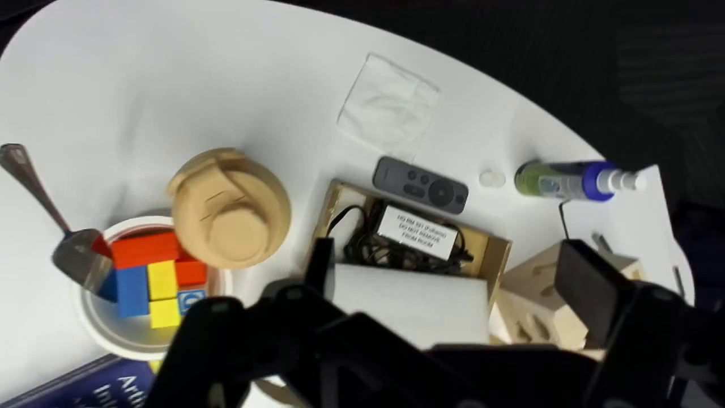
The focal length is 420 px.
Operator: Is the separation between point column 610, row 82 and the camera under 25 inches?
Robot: No.
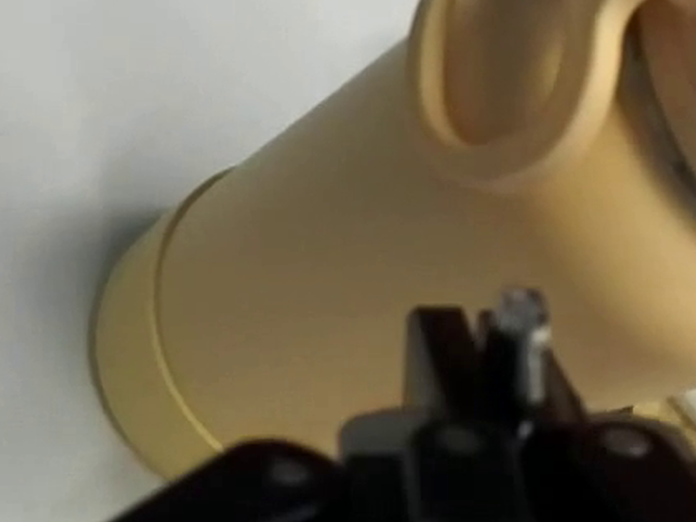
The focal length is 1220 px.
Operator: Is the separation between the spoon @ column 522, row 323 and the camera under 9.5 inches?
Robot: Yes.
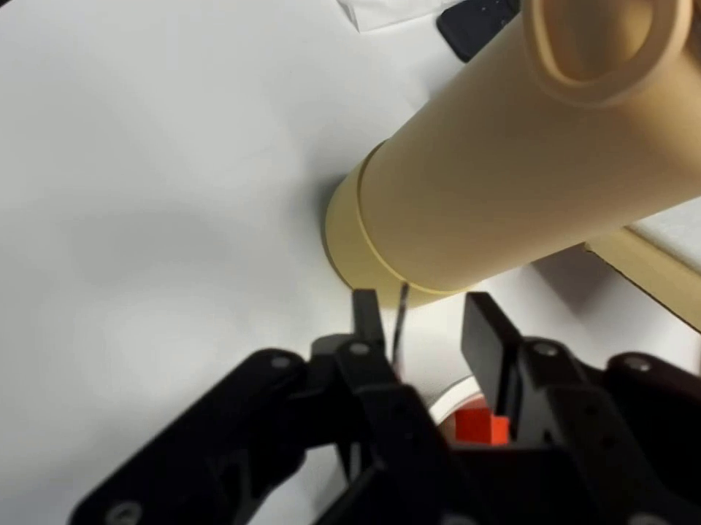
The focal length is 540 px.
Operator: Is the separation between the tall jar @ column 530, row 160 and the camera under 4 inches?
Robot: No.
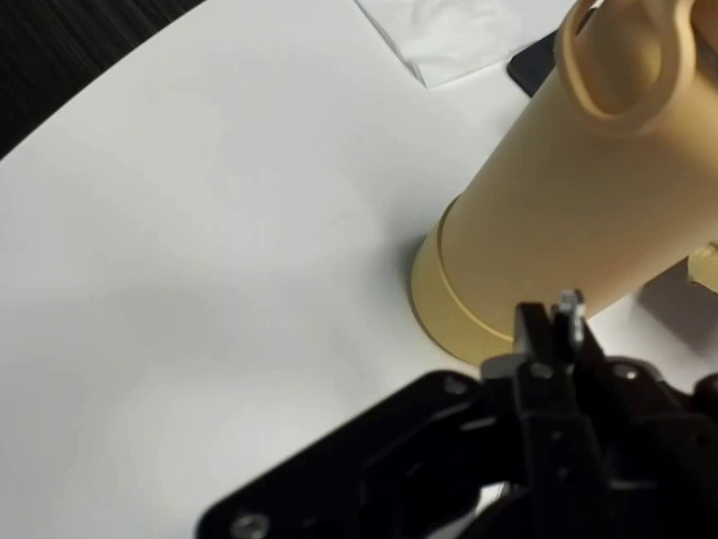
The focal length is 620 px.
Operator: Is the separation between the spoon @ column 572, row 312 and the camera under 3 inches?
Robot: No.
